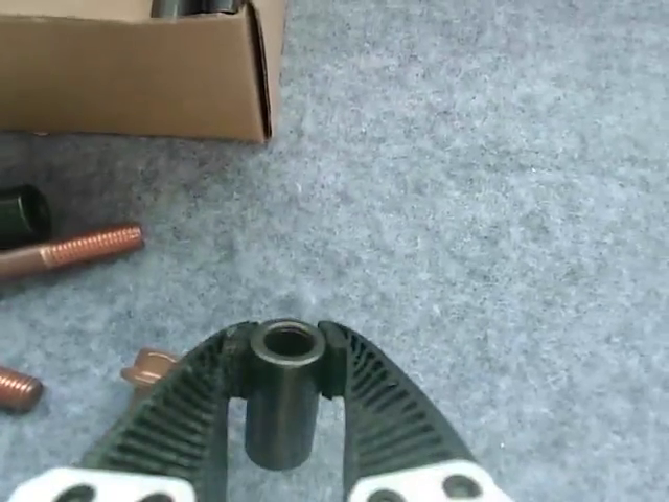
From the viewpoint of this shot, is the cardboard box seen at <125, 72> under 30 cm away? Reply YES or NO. YES
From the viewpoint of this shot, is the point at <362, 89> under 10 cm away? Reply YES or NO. NO
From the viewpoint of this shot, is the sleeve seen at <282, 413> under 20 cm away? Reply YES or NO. YES
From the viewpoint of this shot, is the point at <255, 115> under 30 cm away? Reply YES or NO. YES
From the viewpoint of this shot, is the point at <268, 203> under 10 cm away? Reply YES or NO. NO
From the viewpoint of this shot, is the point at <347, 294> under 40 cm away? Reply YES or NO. YES
